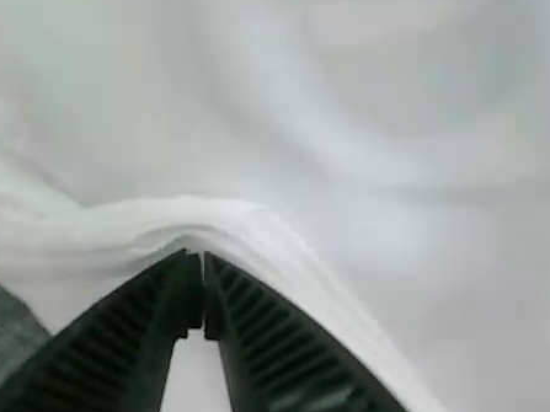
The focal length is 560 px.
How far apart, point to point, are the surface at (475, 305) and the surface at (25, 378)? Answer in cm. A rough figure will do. I'd say 11 cm.
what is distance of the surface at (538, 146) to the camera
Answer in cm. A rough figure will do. The depth is 13 cm.
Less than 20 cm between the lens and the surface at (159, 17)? yep
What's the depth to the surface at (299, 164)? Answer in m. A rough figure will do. It's about 0.13 m away.
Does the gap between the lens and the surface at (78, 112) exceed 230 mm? nope
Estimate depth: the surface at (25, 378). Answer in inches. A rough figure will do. The camera is 3 in from the surface at (25, 378).
